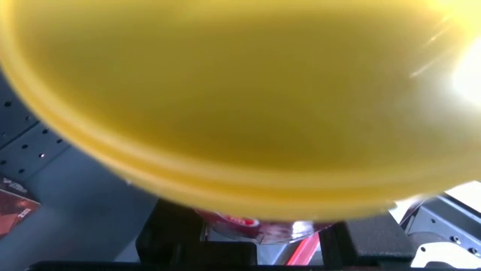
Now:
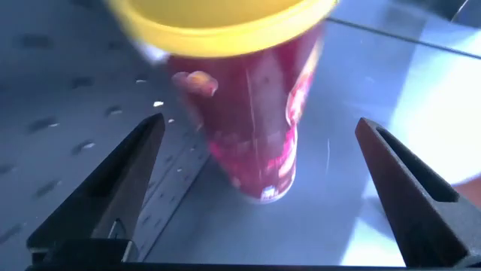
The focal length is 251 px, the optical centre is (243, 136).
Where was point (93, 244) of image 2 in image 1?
on the gripper
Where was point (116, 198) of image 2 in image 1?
on the gripper
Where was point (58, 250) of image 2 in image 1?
on the gripper
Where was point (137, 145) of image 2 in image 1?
on the gripper
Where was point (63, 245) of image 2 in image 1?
on the gripper
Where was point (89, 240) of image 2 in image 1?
on the gripper
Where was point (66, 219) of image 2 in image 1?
on the gripper
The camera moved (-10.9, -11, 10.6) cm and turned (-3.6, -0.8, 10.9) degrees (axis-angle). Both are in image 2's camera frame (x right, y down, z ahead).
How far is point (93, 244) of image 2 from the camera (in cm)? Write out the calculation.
Same point in image 1: it moves with the camera, so can't triangulate
Depth: about 6.4 cm
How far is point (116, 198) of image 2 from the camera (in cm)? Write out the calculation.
Same point in image 1: it moves with the camera, so can't triangulate
Depth: about 8.0 cm
